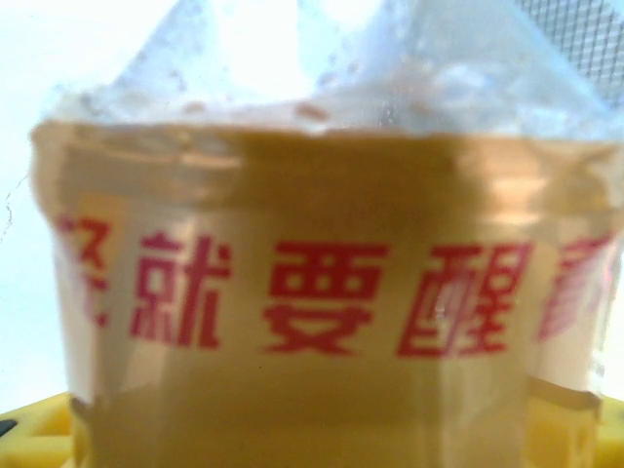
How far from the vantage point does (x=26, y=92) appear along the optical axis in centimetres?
28.4

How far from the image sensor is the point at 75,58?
0.982ft

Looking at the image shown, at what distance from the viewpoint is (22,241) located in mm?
248

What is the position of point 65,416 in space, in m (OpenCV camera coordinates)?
(-0.043, 0.032, 0.066)

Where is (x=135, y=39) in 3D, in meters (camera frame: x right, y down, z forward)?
(-0.146, -0.160, 0.312)

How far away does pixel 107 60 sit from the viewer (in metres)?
0.302

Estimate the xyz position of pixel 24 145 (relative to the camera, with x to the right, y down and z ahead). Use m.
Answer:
(-0.205, -0.062, 0.270)

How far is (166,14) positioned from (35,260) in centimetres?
22.6

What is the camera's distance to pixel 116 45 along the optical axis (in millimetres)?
308

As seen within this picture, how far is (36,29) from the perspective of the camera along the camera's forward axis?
0.997 ft

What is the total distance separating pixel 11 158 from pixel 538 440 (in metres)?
0.333

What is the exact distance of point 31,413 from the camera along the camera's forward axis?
0.211 ft

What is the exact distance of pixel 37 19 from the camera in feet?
1.009

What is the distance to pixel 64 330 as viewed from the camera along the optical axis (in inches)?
9.20

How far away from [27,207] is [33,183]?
0.058 feet
